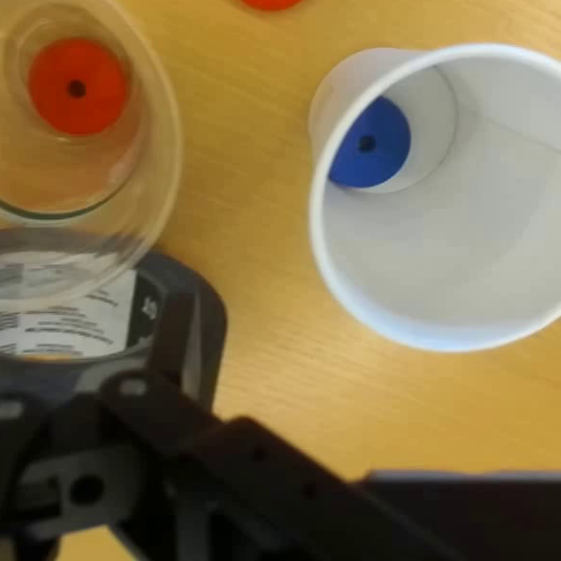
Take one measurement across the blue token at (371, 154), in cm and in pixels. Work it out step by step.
True size ≈ 3.7 cm
Edge pixels: (353, 187), (398, 107)
Size in the image = √((398 − 353)² + (187 − 107)²) = 92 px
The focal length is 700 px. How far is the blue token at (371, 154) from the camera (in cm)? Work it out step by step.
Distance = focal length × true size / size in the image = 700 × 3.7 / 92 = 28.2 cm
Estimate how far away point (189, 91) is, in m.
0.281
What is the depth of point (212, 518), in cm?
9.3
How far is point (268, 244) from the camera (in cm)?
30.7
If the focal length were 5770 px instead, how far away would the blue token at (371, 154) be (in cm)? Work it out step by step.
Distance = focal length × true size / size in the image = 5770 × 3.7 / 92 = 232.1 cm
